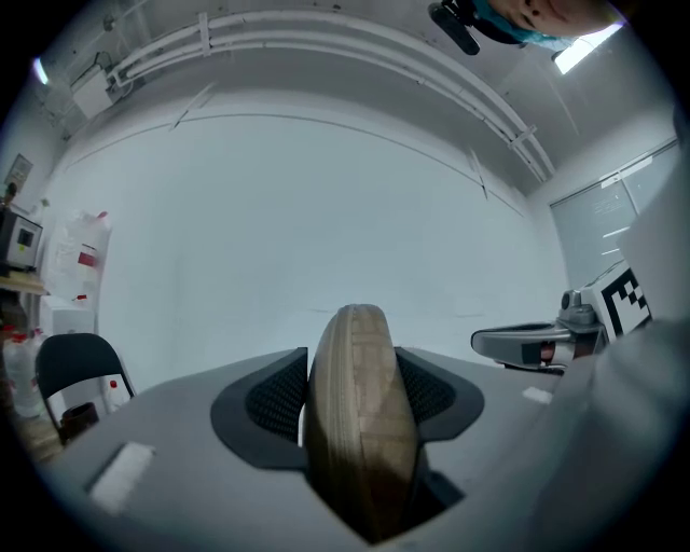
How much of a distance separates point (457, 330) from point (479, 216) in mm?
817

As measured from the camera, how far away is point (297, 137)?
69.1cm

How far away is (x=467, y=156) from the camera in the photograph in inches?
44.39

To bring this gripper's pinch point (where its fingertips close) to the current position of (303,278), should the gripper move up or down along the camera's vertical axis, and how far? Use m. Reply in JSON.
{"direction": "up", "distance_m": 0.037}

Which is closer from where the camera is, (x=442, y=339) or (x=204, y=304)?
(x=204, y=304)

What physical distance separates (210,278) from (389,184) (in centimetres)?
91.3

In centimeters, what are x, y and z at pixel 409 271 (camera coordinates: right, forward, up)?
(28.4, 70.6, 1.5)

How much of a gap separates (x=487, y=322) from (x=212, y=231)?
1.492 metres

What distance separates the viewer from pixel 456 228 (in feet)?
2.741

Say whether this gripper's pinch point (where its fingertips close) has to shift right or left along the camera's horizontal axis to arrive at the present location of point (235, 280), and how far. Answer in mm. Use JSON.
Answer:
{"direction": "left", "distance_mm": 413}

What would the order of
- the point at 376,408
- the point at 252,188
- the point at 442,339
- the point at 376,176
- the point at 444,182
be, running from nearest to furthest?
the point at 376,408, the point at 252,188, the point at 442,339, the point at 376,176, the point at 444,182

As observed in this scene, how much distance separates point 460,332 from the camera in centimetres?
72.2

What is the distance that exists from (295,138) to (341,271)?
2.447 ft

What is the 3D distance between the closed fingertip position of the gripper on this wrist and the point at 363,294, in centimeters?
53.4

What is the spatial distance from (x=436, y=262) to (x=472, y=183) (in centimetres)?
87.6

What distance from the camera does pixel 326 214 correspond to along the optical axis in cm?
65.9

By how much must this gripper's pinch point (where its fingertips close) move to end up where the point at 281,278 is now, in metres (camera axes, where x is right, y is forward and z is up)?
(-0.244, 0.465, 0.038)

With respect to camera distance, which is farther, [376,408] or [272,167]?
[272,167]

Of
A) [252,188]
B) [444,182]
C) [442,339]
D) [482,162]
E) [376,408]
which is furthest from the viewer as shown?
[482,162]

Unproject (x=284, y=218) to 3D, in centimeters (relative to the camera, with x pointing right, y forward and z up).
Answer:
(-24.9, 61.2, 22.6)

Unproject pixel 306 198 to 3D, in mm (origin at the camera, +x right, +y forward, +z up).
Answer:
(-168, 649, 324)

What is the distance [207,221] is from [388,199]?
2.687 ft

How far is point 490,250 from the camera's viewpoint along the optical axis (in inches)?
35.21

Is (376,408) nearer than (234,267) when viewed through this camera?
Yes

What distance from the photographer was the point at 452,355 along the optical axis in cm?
68.7

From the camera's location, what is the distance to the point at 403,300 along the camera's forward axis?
2.217 feet

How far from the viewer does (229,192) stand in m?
0.570
